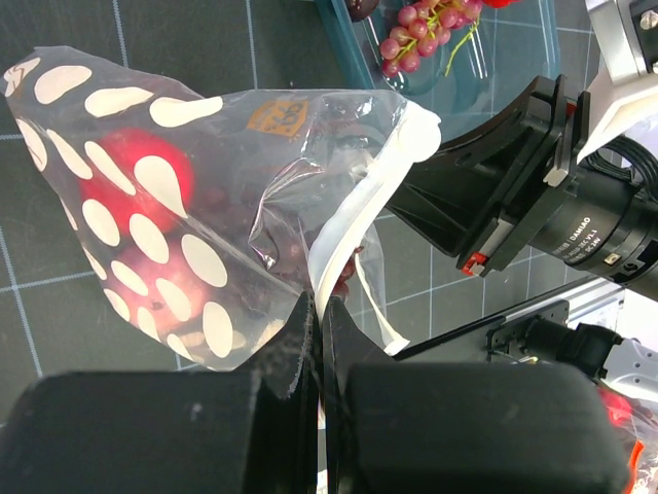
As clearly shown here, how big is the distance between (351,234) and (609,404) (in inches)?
33.96

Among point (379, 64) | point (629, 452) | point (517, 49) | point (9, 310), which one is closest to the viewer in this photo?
point (9, 310)

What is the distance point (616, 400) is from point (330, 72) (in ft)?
2.63

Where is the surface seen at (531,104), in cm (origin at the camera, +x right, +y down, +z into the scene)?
(9.3, -6.7, 18.5)

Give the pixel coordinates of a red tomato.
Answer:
[129,175]

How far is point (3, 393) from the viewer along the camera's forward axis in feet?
1.02

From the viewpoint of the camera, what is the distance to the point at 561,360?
22.63 inches

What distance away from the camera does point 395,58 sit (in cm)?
40.0

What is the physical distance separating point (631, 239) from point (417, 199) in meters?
0.11

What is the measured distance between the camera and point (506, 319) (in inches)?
24.31

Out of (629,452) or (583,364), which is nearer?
(583,364)

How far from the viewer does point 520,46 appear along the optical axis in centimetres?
51.7

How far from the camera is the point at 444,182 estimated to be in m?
0.23

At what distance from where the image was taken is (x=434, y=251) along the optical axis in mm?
514

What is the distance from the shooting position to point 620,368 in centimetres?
50.7

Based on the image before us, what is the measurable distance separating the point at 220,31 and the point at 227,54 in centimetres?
1.8

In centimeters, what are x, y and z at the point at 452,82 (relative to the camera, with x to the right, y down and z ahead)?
(14.4, -19.5, 47.2)

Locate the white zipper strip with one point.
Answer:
(355,216)

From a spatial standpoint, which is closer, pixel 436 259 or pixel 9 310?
pixel 9 310
